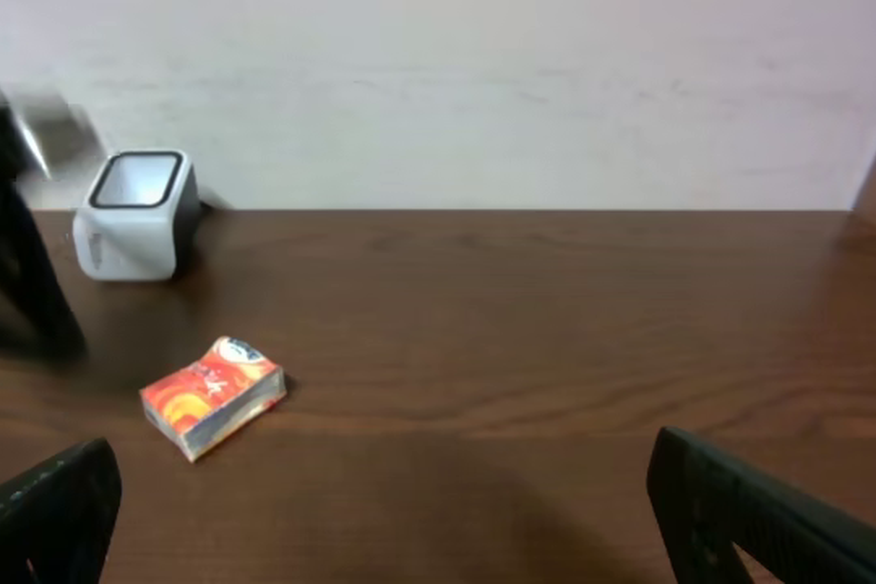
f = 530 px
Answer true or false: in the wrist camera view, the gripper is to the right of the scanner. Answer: True
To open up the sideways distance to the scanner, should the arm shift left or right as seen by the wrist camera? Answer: Right
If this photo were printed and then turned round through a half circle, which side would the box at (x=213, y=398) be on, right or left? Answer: Right
